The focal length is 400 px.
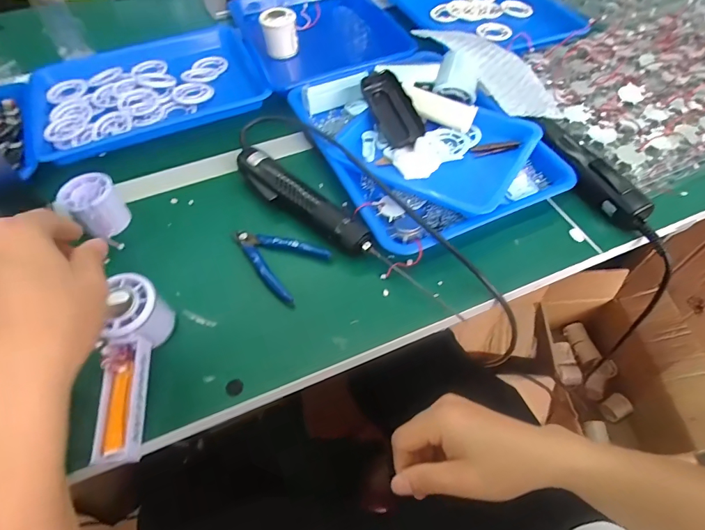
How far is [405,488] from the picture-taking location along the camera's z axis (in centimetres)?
34.2

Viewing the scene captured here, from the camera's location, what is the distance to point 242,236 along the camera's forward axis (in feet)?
1.499

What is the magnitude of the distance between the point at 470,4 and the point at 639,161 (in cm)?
46.2

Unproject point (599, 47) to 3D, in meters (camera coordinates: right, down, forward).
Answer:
(0.381, -0.335, 0.623)

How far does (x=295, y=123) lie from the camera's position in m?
0.528

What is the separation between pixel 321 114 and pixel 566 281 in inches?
33.26

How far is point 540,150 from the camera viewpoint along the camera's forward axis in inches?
19.73

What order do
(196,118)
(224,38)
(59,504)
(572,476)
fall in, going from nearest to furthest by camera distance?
(59,504) < (572,476) < (196,118) < (224,38)

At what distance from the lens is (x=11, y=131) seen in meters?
0.562

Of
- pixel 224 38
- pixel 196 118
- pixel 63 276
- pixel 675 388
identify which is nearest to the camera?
pixel 63 276

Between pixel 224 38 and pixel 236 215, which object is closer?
pixel 236 215

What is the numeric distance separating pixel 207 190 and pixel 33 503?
1.253 feet

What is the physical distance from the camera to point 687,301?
1.012 meters

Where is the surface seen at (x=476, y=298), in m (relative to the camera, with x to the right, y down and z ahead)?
(0.126, 0.035, 0.413)

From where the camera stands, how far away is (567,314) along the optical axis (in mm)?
1126

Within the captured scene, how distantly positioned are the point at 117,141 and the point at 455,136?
466 mm

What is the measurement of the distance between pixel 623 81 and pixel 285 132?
476 mm

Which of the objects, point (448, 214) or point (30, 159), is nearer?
point (448, 214)

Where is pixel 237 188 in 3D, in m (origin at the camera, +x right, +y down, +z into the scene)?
(-0.146, -0.096, 0.511)

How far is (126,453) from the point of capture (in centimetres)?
31.4

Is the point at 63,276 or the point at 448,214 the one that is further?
the point at 448,214

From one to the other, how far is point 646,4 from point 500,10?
0.262 metres

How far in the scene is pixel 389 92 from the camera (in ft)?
1.773
